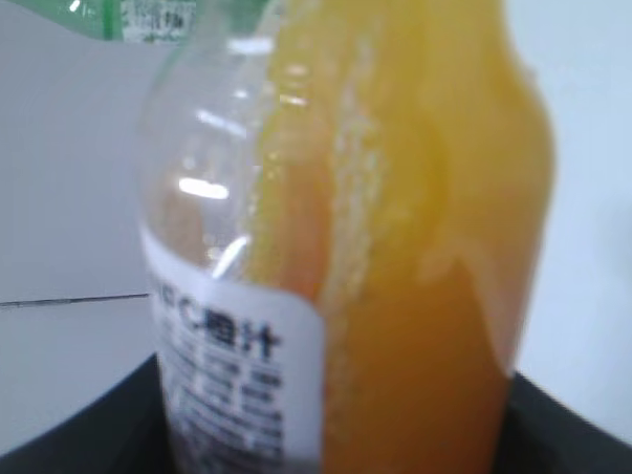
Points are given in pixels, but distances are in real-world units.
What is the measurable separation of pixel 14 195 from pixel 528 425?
369mm

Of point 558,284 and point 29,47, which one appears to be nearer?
point 558,284

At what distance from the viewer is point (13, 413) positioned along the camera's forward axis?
38.3 cm

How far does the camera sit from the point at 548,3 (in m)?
0.19

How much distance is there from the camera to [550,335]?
197 millimetres

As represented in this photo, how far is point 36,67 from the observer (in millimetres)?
341

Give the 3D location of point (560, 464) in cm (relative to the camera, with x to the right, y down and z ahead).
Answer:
(3.1, 2.8, 6.7)

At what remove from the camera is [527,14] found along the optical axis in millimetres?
204

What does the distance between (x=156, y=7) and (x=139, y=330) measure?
0.27 m

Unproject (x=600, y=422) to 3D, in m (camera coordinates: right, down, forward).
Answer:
(0.095, 0.062, 0.178)

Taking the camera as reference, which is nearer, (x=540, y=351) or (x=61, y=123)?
(x=540, y=351)

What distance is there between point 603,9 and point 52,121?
0.33 metres

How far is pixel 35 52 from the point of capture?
0.34 meters

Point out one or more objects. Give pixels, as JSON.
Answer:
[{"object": "bottle", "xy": [397, 254]}]

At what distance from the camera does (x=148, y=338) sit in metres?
0.40

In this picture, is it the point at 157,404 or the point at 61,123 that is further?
the point at 61,123

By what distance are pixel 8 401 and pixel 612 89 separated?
0.42 meters

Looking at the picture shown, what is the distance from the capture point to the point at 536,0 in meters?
0.20
